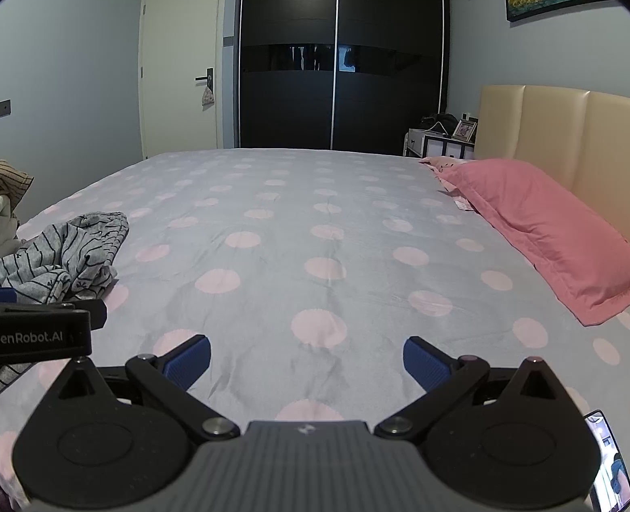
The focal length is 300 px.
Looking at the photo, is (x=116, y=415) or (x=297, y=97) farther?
(x=297, y=97)

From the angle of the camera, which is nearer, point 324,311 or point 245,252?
point 324,311

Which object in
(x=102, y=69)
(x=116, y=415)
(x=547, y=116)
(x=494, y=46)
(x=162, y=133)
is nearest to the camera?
(x=116, y=415)

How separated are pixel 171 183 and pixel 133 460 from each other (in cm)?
101.8

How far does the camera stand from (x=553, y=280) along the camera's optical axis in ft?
1.582

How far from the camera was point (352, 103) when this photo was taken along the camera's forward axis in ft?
6.793

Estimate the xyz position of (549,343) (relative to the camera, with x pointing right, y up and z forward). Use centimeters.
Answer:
(35.6, -13.0, 33.6)

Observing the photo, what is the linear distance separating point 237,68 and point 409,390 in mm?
2429

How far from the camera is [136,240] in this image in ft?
1.806

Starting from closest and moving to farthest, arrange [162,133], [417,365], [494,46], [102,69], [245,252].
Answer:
[417,365] < [245,252] < [494,46] < [102,69] < [162,133]

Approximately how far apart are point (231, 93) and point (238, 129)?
307mm

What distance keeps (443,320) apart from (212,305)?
323 mm

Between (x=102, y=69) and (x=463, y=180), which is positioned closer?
(x=463, y=180)

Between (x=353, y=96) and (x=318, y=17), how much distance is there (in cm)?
72.2

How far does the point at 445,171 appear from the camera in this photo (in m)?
0.970

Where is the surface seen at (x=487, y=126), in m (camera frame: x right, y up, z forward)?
(0.876, 0.667, 1.242)

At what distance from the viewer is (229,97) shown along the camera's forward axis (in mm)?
2047

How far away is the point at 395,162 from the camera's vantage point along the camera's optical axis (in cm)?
127.1

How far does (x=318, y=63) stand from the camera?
1.936 metres

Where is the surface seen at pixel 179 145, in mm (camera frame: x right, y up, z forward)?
(-1141, 940, 2222)

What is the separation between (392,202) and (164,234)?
0.581m

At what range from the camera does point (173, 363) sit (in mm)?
91

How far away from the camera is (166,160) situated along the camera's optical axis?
124.1cm
